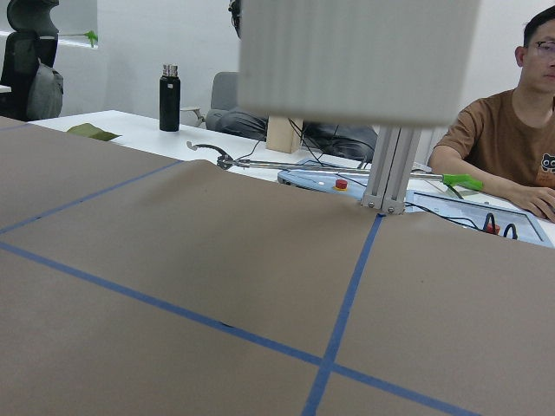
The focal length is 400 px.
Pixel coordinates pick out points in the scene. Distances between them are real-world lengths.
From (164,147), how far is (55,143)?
45.2cm

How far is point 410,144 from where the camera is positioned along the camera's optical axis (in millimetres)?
612

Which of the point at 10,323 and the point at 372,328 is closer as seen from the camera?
the point at 10,323

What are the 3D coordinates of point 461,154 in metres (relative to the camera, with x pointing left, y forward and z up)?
(-0.613, 1.341, 0.174)

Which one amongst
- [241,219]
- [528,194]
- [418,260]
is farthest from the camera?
[528,194]

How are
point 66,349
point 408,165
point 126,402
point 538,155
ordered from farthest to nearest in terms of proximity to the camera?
point 538,155
point 408,165
point 66,349
point 126,402

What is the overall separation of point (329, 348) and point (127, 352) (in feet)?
0.55

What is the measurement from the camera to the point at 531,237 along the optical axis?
33.05 inches

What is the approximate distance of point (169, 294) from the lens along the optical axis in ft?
1.30

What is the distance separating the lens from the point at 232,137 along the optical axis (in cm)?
148.5

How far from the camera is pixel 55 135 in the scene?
2.809 feet

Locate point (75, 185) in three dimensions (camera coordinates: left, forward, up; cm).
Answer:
(31.5, 62.1, 3.4)

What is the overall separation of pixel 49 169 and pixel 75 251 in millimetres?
298

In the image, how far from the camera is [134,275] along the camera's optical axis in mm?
419

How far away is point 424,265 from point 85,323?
0.39 metres

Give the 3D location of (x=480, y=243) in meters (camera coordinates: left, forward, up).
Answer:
(-0.301, 0.596, -0.056)

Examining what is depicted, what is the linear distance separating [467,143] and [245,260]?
1.14 metres

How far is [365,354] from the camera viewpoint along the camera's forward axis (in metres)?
0.35

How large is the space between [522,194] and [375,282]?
871 mm

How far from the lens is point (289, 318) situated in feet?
1.25

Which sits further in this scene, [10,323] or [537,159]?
[537,159]

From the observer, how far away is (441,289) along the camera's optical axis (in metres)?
0.47

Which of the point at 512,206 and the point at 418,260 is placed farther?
the point at 512,206
